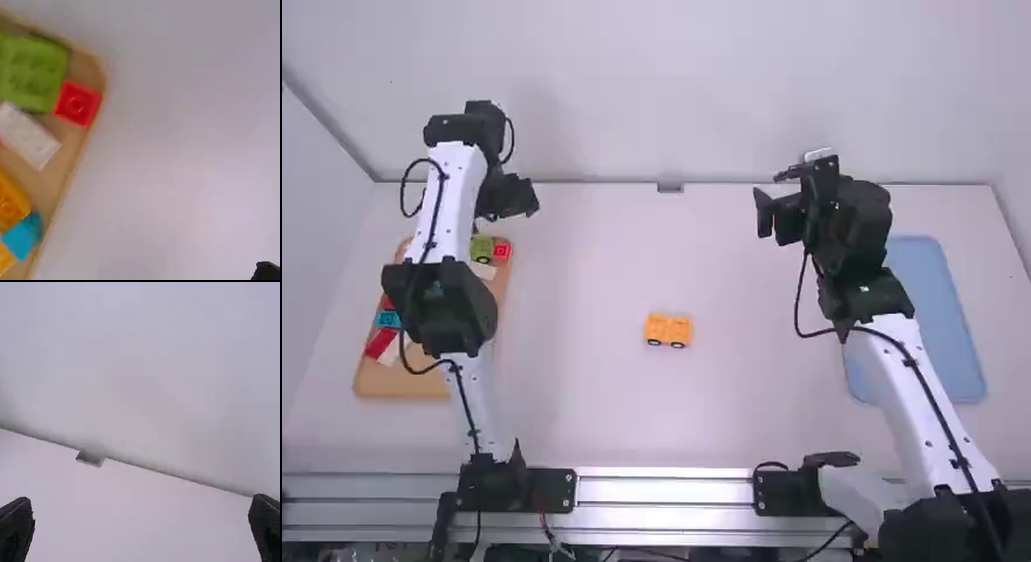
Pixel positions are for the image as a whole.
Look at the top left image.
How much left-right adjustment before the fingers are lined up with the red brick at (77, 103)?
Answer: left: 1.3 inches
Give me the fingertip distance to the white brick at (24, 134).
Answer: 7.9 inches
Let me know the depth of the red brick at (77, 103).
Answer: 9.6 inches
